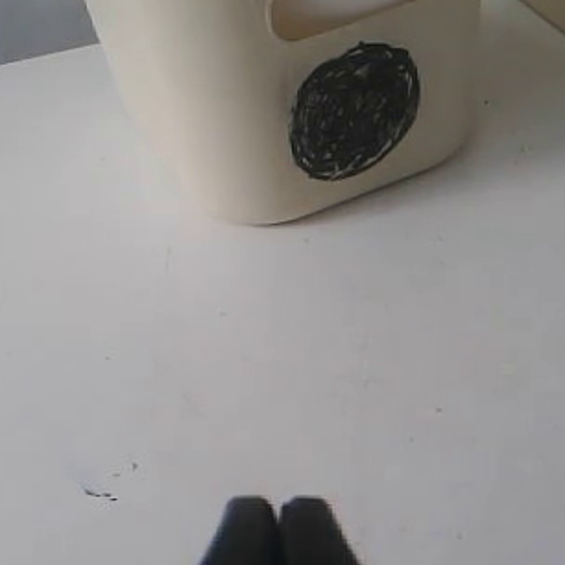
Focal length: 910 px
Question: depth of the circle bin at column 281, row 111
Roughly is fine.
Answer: 42 cm.

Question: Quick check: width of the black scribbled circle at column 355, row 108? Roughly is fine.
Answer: 7 cm.

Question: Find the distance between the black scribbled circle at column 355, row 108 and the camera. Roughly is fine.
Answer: 43 cm.

